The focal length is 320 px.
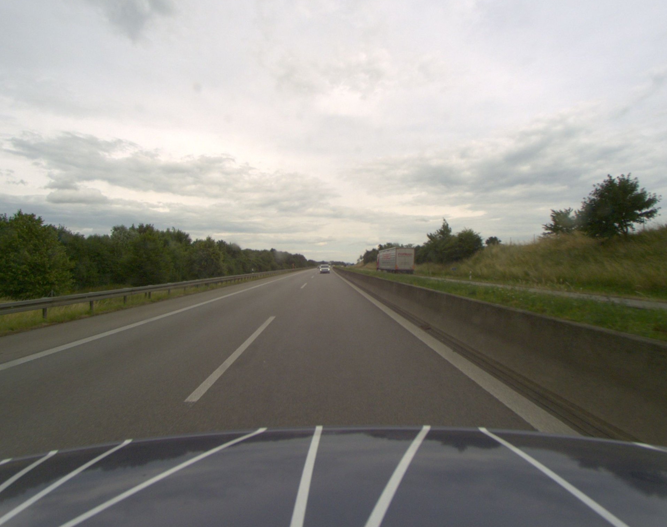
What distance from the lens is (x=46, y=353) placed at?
6186 millimetres

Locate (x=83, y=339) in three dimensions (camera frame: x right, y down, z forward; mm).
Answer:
(-6133, 1854, 7465)

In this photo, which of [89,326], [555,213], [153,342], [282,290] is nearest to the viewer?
[153,342]

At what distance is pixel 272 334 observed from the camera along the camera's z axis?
7731 mm

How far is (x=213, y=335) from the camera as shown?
7633 millimetres

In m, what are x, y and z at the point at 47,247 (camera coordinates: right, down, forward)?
(-19.38, -1.07, 20.63)

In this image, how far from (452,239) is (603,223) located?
2694cm

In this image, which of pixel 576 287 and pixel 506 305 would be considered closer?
pixel 506 305

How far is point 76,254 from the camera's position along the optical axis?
41.5 metres

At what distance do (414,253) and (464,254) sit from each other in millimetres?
15811

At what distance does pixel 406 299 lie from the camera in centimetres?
1015

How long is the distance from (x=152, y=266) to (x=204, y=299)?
21231mm

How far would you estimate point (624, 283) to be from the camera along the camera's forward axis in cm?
2138

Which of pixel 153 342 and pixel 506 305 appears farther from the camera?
pixel 153 342

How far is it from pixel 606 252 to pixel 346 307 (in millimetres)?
25469

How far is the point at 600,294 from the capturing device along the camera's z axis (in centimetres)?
1871

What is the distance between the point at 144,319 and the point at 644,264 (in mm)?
29706

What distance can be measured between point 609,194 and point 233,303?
30.8m

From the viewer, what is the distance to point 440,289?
32.0ft

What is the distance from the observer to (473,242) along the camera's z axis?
5214 centimetres

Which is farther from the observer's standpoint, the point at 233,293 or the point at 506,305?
the point at 233,293

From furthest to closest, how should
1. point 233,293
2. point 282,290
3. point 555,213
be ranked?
point 555,213 > point 282,290 > point 233,293

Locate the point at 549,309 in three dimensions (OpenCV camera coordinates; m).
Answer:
(3.44, 0.73, 5.24)
